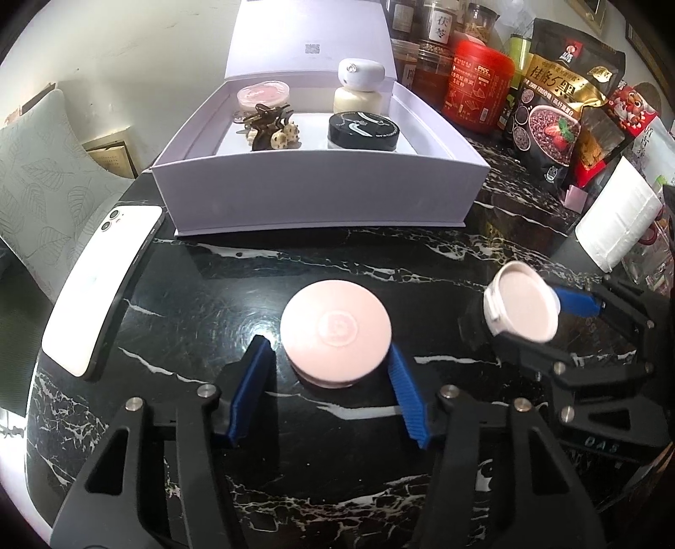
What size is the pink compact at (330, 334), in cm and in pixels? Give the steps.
Actual span ≈ 4.9 cm
Edge pixels: (289, 360), (381, 303)
Span in pixels = √((381 − 289)² + (360 − 303)²) = 108 px
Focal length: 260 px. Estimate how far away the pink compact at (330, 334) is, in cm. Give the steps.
Depth = focal length × actual span / span in pixels = 260 × 4.9 / 108 = 11.8 cm
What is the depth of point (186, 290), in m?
0.143
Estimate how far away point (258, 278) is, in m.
0.152
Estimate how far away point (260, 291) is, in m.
0.147
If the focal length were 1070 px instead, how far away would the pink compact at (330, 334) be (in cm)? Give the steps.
Depth = focal length × actual span / span in pixels = 1070 × 4.9 / 108 = 48.5 cm
